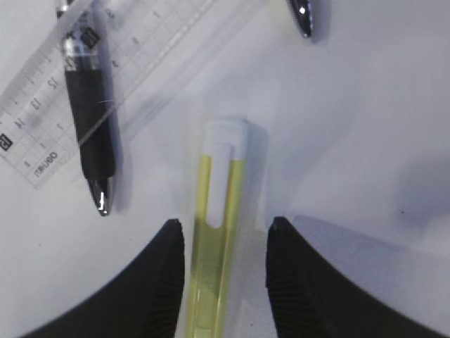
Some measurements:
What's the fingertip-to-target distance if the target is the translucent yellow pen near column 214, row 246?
0.8 cm away.
